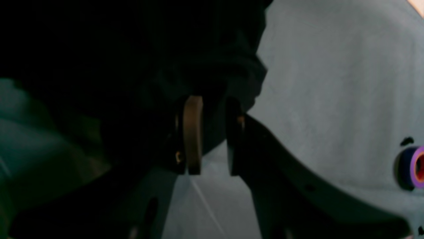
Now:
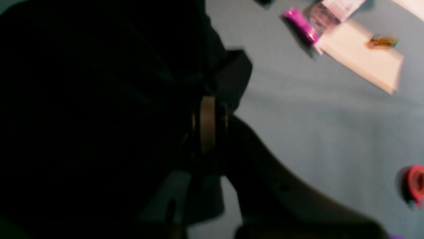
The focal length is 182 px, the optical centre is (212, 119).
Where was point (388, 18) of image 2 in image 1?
out of view
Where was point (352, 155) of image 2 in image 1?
[393, 64]
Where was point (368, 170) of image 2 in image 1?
[408, 81]
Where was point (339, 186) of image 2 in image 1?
[375, 93]
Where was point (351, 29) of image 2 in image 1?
out of view
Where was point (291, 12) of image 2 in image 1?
out of view
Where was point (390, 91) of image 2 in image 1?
out of view
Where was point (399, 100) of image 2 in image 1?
out of view
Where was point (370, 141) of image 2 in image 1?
[416, 53]
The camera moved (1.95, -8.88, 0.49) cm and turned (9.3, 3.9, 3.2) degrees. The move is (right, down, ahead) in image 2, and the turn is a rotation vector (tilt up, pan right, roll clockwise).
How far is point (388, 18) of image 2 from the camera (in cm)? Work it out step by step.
In image 1: out of view, so can't triangulate
Estimated depth ≈ 31.9 cm
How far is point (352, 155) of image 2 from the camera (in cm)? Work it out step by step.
In image 1: (393, 64)
Lens distortion: small
With the camera's turn undone = (393, 64) rotated by (-9.3, -3.9, -3.2) degrees = (362, 89)
Parallax in y = 89 − 155 = -66 px
Pixels from centre = 89 − 119 = -30 px
Depth = (focal length × move down − pixels from centre × move ahead) / parallax = (182 × (-8.88) − (-30) × 0.49) / (-66) = (-1616.16 − (-14.7)) / (-66) = -1601.46 / (-66) = 24.3 cm
